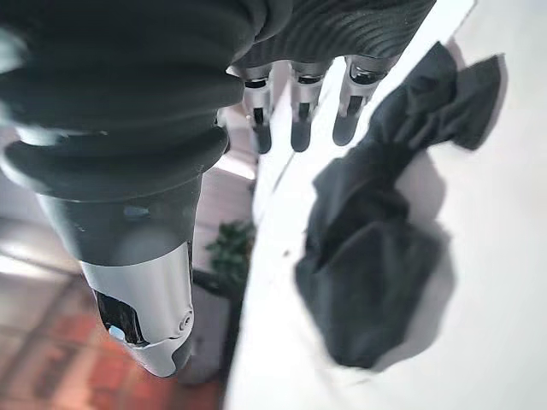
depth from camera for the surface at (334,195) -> ~35.2 centimetres.
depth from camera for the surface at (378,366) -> ~31.6 centimetres.
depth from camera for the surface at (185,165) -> ~5.9 centimetres.
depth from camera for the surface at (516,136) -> ~25.8 centimetres.
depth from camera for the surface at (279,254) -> ~72.8 centimetres.
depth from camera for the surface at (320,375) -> ~40.6 centimetres.
